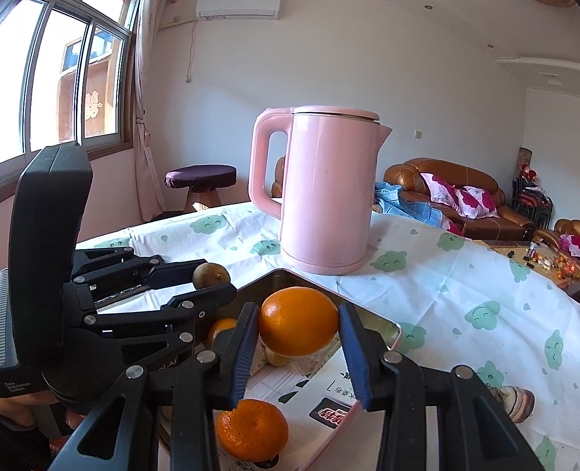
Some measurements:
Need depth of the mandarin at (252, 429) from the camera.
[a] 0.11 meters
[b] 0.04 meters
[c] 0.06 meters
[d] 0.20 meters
a
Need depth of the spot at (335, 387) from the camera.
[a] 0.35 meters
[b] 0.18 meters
b
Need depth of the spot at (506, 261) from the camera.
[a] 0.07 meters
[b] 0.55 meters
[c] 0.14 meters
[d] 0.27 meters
d
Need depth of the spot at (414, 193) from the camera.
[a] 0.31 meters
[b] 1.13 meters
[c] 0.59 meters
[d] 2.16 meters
d
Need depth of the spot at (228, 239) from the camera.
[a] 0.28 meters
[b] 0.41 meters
b
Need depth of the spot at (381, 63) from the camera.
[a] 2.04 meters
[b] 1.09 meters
a
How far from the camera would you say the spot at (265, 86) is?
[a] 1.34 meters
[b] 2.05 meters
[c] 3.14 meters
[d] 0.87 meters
b
